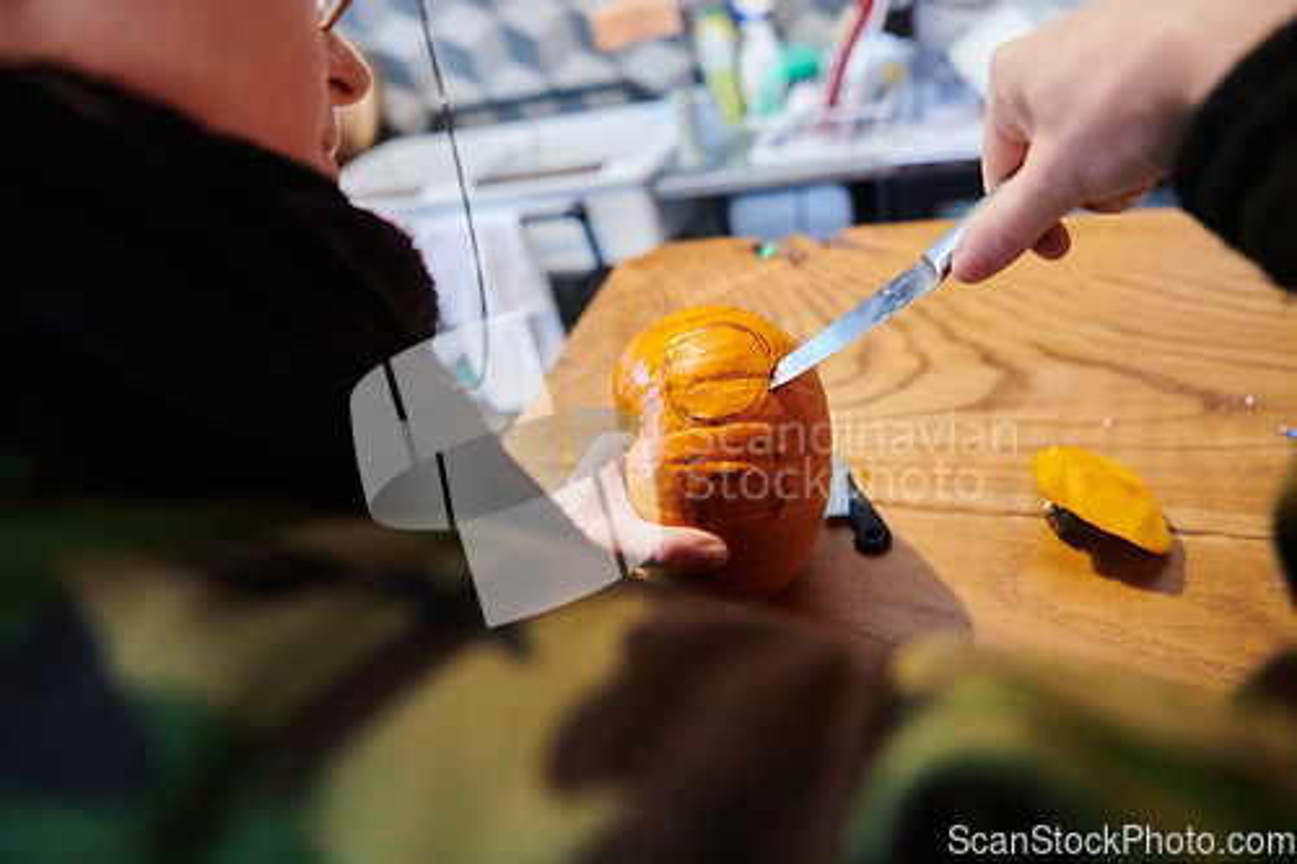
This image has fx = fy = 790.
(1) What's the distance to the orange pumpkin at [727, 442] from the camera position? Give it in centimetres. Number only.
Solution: 44.1
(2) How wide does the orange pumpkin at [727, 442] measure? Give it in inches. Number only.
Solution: 4.8
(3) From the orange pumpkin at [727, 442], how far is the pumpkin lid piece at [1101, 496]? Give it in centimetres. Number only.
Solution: 23.8
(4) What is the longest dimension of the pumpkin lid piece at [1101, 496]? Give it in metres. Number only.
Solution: 0.096
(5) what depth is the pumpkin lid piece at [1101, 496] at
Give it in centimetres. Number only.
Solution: 48.1
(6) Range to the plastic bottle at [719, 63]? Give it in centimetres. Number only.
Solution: 132.6
